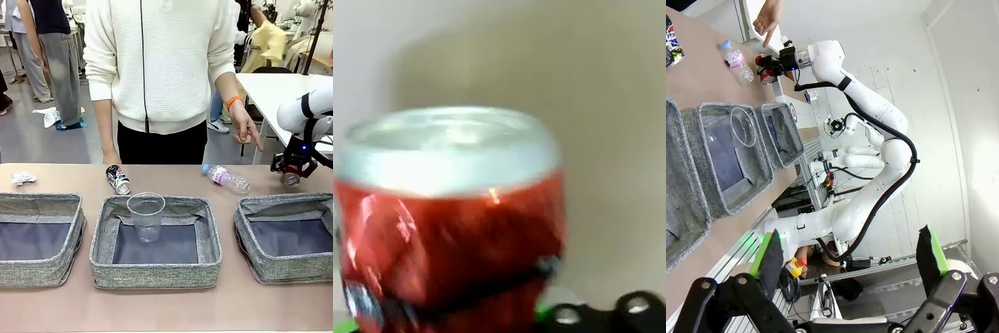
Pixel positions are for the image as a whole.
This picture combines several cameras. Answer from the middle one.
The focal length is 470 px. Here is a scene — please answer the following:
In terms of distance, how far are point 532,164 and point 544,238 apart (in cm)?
1.6

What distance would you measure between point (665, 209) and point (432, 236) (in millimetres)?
91

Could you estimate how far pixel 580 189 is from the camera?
0.151 metres

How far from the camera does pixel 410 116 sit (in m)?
0.109

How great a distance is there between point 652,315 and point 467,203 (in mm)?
54

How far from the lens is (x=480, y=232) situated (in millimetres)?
95

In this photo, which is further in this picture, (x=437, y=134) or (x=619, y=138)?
(x=619, y=138)

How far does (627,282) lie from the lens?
0.165 m

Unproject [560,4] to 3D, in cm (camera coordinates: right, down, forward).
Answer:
(1.7, -4.4, 12.7)

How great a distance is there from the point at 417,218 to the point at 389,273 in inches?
0.54

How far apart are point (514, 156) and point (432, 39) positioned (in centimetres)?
4.8

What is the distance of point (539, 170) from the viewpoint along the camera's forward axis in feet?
0.337

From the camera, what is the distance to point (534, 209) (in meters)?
0.101

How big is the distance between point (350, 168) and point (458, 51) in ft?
0.163

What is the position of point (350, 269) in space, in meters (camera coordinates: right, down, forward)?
(-0.032, 0.023, 0.101)

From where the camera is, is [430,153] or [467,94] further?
[467,94]

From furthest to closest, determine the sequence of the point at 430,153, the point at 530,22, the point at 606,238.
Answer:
the point at 606,238 → the point at 530,22 → the point at 430,153

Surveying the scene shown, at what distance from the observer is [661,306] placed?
113mm

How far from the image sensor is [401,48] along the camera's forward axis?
0.420 ft

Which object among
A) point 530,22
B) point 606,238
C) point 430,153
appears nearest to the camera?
point 430,153

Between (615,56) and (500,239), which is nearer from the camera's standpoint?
(500,239)

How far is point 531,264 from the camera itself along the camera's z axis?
102 mm

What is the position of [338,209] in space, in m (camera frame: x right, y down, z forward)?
(-0.035, 0.010, 0.102)
